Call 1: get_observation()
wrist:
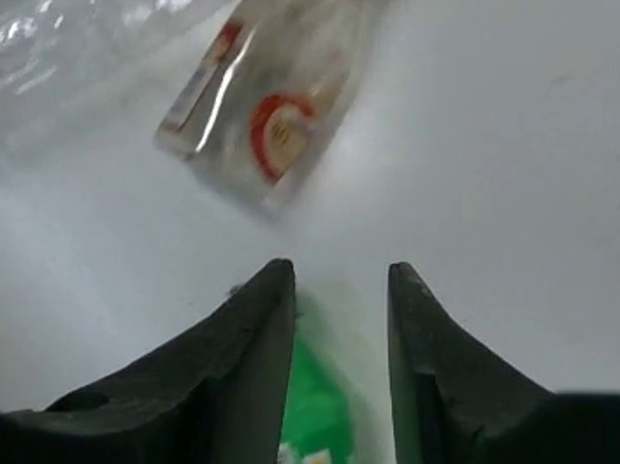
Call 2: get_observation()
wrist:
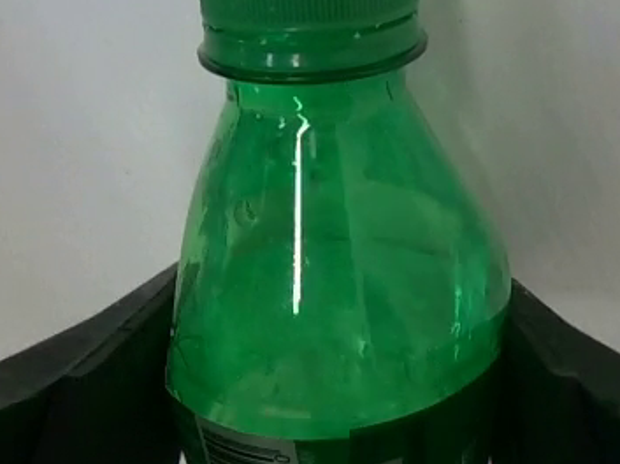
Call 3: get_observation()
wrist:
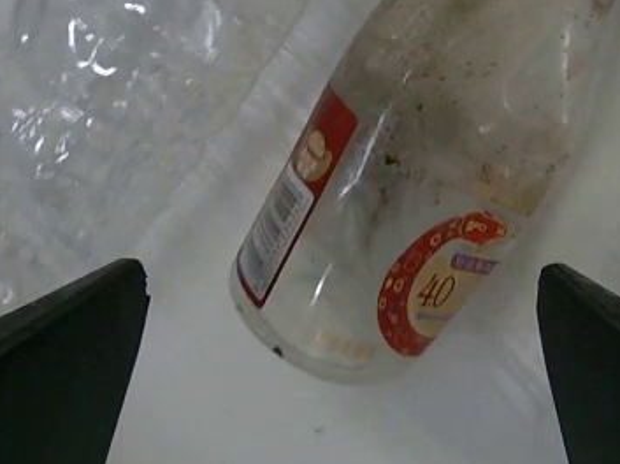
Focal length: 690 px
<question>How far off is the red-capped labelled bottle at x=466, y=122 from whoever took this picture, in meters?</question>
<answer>0.148 m</answer>
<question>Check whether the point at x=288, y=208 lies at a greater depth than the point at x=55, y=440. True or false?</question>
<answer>true</answer>
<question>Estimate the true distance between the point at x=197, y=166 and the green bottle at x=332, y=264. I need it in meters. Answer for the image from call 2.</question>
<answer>0.063 m</answer>
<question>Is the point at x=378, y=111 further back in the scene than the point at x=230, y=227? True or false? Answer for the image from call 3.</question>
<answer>false</answer>
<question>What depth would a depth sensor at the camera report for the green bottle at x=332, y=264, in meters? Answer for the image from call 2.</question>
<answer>0.096 m</answer>
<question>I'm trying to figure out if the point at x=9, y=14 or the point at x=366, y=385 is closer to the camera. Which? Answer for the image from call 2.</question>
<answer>the point at x=366, y=385</answer>
